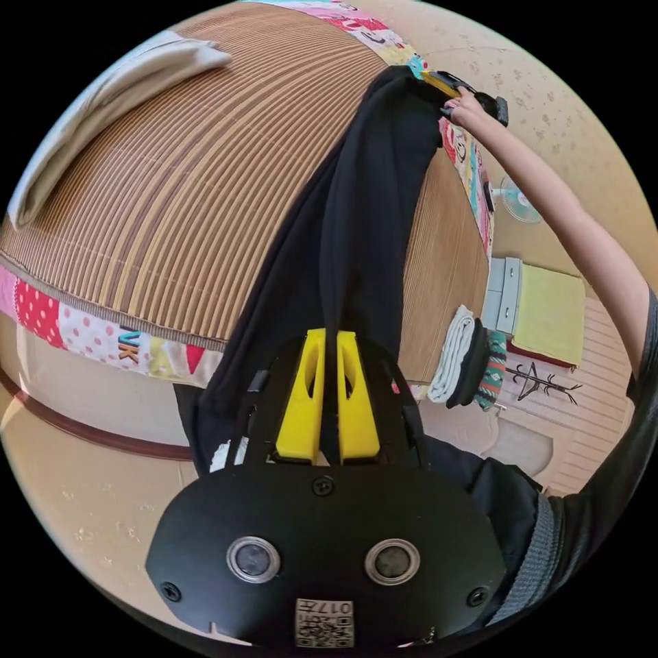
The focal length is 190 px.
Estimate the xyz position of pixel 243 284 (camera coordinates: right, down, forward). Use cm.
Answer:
(-9.0, -5.2, 18.1)

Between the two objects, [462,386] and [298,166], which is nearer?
[298,166]

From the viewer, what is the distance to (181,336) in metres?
0.150

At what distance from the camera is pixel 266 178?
0.163 m

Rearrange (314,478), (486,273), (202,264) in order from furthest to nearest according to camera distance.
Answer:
1. (486,273)
2. (202,264)
3. (314,478)

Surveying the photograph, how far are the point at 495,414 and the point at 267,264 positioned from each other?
8.262 ft

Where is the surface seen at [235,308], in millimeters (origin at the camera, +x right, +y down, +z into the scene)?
(-98, -27, 181)

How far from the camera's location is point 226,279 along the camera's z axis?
0.169m

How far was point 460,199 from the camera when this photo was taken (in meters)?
0.534

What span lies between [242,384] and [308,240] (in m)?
0.180

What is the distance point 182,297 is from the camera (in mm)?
145

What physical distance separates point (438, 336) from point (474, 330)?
0.540ft

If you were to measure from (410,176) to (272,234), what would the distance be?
32.2 centimetres

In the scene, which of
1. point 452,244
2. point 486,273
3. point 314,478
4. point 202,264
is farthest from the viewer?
point 486,273

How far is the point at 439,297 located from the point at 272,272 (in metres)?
0.507

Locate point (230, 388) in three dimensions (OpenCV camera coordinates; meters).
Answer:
(-0.112, 0.059, 0.190)

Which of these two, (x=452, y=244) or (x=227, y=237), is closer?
(x=227, y=237)

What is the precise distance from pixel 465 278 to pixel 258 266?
79.7 cm

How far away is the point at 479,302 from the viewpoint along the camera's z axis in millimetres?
873

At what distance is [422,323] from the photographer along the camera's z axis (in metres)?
0.477

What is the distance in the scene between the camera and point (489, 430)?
1.581 metres

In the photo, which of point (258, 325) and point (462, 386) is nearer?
point (258, 325)

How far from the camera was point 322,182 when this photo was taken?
0.649 ft
